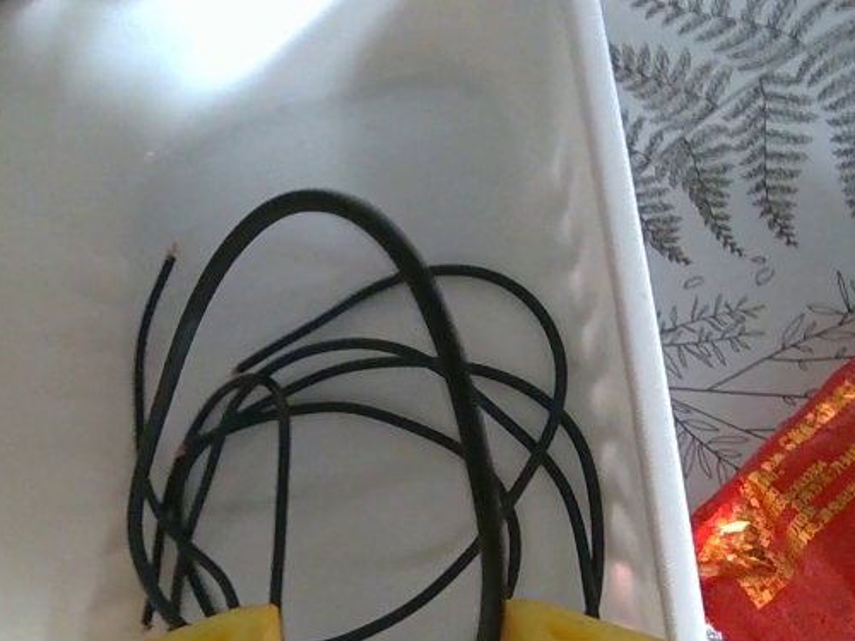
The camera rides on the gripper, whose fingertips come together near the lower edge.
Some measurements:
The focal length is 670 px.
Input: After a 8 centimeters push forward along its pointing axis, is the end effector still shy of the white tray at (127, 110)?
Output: Yes
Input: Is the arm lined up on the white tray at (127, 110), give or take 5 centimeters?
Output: No
